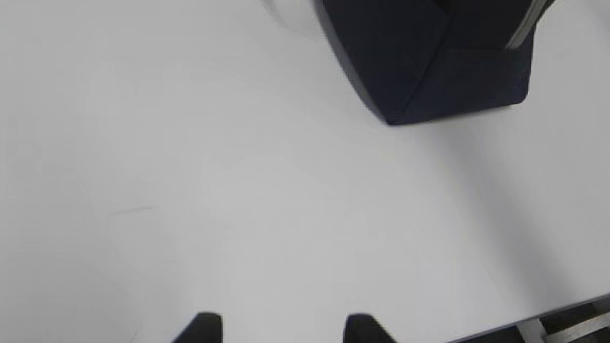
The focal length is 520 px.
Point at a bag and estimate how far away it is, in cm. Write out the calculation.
Location: (426, 57)
Edges: (339, 59), (531, 59)
Size in the image = 531 - 339 = 192 px
Actual size: about 16.7 cm
Distance from the camera = focal length * actual size / size in the image = 520 * 16.7 / 192 = 45.2 cm
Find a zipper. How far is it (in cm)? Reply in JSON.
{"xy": [531, 22], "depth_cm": 41.7}
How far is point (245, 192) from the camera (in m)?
0.40
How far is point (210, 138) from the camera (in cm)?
42.0
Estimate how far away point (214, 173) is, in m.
0.40
